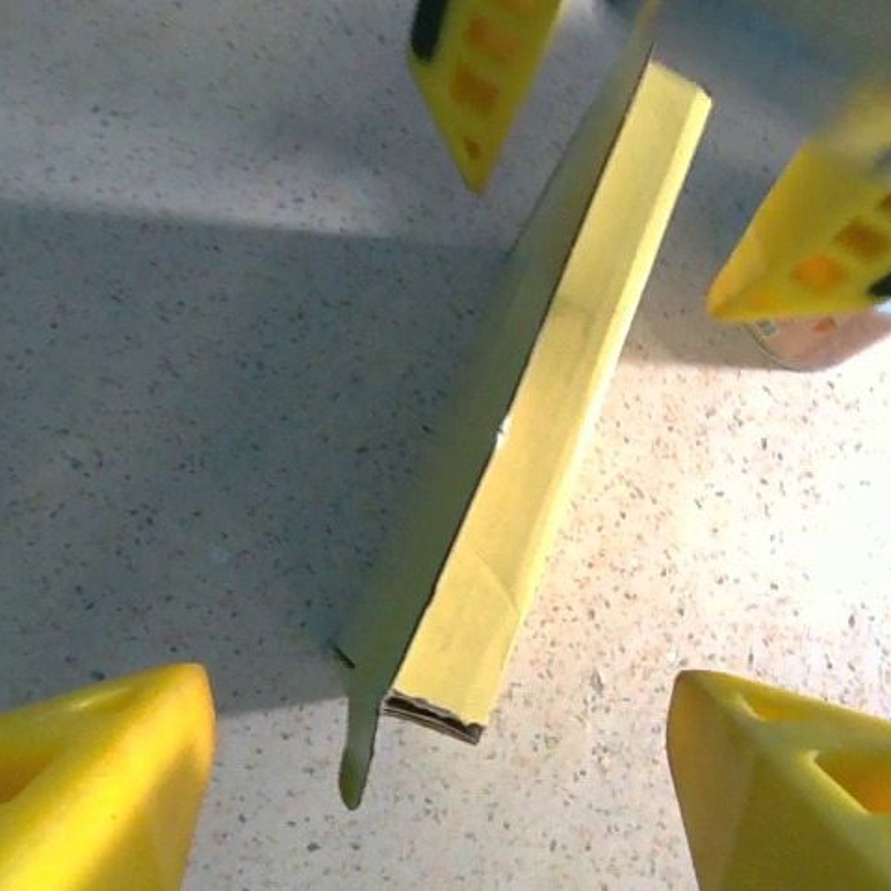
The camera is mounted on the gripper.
### The tin can at pixel (x=806, y=344) and the thin yellow slab at pixel (x=611, y=190), which one is more close to the robot fingers?
The thin yellow slab.

